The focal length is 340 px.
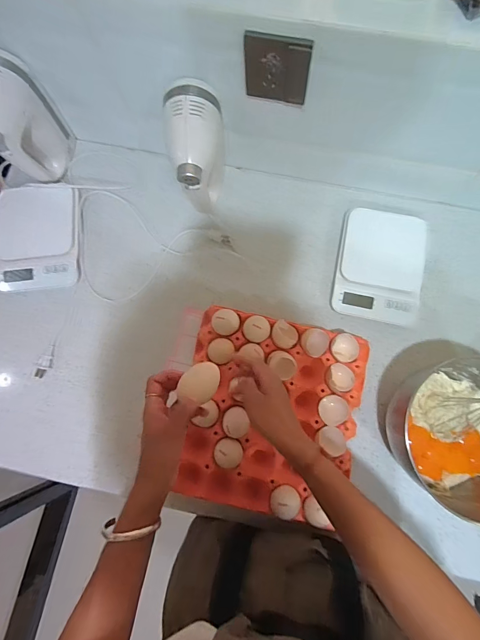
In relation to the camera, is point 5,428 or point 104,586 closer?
point 104,586

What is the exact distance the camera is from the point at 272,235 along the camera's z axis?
0.641 meters

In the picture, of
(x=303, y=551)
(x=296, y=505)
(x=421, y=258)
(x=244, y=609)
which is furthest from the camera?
(x=421, y=258)

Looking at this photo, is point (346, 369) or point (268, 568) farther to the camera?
point (346, 369)

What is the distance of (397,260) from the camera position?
583 millimetres

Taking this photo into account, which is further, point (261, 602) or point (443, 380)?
point (443, 380)

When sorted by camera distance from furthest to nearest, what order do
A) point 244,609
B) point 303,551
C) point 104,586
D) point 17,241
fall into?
point 17,241, point 303,551, point 244,609, point 104,586

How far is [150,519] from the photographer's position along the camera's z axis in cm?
37.4

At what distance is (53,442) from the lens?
0.619 meters

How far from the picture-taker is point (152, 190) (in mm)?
671

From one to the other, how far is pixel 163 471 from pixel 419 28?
1.888 feet

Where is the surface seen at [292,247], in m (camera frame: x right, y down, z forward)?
(0.102, -0.140, 0.634)

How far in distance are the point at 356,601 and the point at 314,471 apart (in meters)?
0.165

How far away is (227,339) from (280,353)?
89 millimetres

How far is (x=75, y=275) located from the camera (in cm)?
63.9

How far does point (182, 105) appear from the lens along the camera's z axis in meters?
0.461

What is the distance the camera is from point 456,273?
60.6cm

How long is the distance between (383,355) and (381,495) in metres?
0.222

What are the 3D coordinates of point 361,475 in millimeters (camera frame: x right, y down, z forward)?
(199, 251, 561)

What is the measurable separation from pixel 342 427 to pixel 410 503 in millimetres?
167

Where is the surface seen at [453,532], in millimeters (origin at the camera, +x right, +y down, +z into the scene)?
(335, 331, 537)

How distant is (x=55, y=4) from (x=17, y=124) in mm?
174

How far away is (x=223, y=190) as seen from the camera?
2.173 feet
